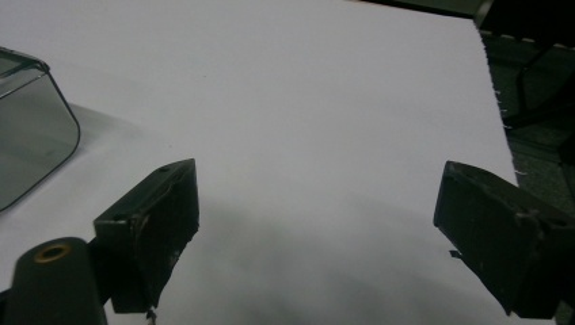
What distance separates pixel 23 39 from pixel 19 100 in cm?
17.3

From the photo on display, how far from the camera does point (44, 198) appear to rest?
0.140 meters

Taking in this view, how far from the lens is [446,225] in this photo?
90mm

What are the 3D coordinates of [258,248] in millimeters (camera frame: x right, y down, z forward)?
(-13, 38, 130)

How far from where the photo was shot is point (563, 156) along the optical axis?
1.145 m

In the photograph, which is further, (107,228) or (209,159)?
(209,159)

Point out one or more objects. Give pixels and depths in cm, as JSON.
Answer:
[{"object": "box", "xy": [26, 127], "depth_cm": 13.0}]

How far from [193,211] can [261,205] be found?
0.183ft

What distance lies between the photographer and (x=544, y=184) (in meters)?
1.044

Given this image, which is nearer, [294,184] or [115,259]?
[115,259]

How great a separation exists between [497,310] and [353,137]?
108mm

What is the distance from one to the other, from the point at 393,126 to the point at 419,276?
9.9cm

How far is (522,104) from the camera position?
4.377 ft

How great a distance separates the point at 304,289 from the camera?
0.391 feet

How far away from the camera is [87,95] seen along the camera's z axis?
19.6cm

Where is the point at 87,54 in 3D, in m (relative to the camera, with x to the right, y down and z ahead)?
(-0.158, -0.085, 0.231)

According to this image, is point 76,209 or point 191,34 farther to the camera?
point 191,34

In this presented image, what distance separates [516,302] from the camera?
0.066 metres
